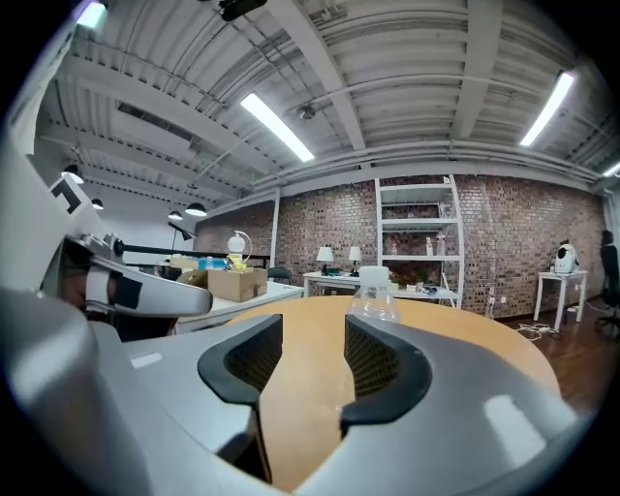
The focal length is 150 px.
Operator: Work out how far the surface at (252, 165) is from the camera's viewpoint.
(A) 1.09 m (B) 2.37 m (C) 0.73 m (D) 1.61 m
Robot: (B)
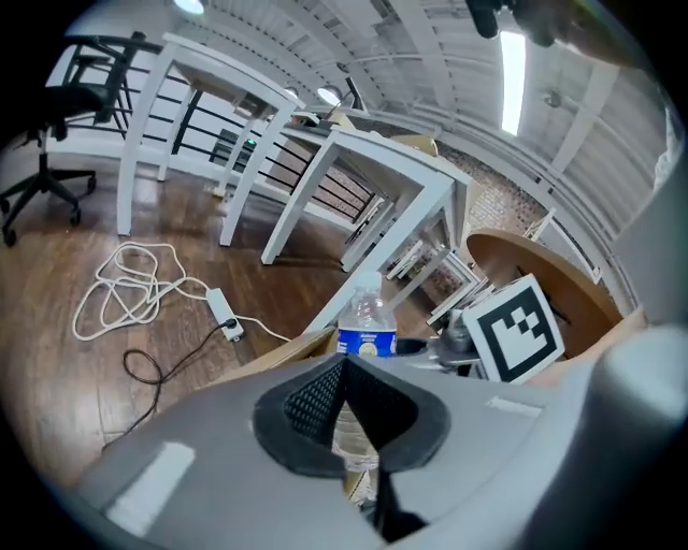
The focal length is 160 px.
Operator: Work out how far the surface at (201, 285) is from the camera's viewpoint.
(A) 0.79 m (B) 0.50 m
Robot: (B)
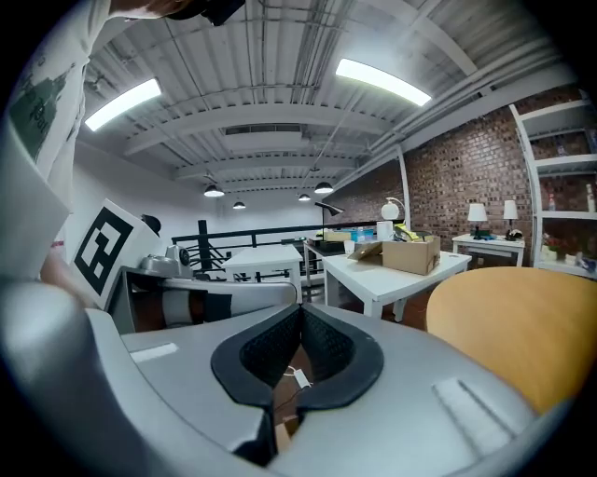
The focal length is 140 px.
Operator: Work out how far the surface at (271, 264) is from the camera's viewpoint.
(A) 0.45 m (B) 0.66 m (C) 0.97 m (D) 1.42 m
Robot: (C)
